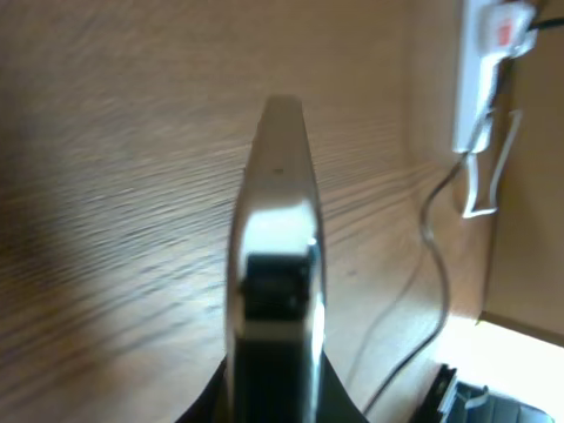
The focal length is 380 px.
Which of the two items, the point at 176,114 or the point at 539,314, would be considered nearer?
the point at 176,114

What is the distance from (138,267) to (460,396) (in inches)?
22.88

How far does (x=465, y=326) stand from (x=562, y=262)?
9.68 inches

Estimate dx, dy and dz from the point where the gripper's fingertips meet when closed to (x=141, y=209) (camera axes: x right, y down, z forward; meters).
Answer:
(-0.049, -0.034, 0.039)

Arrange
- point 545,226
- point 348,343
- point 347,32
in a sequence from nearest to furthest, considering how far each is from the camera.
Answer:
point 347,32 → point 348,343 → point 545,226

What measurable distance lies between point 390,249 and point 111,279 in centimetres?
24.8

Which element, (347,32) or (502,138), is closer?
(347,32)

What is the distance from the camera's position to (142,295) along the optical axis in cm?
13.9

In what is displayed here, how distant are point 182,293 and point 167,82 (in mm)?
81

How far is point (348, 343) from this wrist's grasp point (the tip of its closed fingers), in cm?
20.6

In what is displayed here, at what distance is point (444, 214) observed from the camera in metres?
0.45

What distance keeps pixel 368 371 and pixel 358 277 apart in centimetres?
9.8

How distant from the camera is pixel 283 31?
180mm

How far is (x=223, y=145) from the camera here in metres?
0.16

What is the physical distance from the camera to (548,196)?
28.50 inches

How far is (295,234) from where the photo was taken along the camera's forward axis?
0.200ft

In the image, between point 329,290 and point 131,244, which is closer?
point 131,244

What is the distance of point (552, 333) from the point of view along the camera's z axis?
0.77 metres

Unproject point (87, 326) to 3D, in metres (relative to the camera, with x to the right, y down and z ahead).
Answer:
(-0.063, 0.037, 0.124)

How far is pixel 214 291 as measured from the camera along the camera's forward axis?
16.7 centimetres

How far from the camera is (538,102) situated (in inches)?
27.88

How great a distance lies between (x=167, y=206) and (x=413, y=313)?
0.33 metres

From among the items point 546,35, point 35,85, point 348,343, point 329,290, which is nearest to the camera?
point 35,85

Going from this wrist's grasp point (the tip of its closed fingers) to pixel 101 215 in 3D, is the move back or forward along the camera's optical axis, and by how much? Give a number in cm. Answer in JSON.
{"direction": "forward", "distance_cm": 2.8}

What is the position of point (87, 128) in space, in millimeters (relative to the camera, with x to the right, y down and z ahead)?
(-59, -25, 116)

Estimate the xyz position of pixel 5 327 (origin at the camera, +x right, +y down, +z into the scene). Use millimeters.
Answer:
(-77, 32, 105)

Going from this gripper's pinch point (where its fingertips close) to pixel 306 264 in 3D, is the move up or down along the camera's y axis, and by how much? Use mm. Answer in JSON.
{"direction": "up", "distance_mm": 26}
